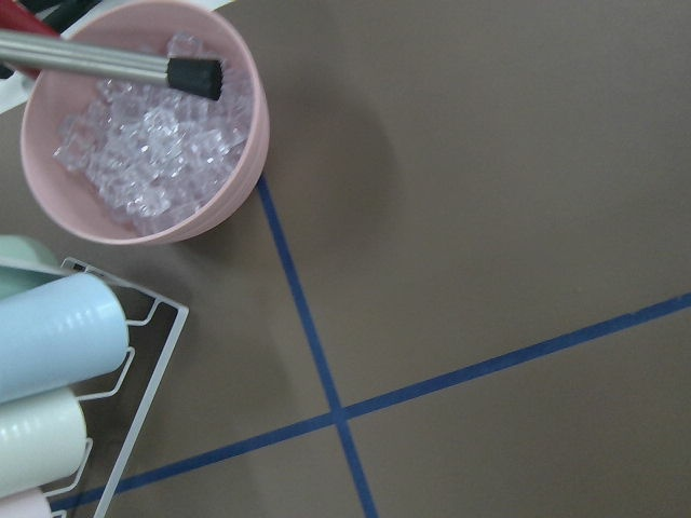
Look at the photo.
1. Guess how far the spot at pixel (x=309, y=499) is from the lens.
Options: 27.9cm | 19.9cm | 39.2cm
39.2cm
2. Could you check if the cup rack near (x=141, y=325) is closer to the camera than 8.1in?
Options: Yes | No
No
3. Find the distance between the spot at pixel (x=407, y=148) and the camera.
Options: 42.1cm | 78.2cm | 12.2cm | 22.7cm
42.1cm
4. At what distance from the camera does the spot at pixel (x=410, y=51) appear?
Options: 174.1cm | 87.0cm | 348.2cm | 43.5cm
43.5cm
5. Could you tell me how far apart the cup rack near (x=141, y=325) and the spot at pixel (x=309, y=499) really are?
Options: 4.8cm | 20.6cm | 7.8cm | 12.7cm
20.6cm
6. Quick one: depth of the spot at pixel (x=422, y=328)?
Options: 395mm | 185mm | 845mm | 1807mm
395mm
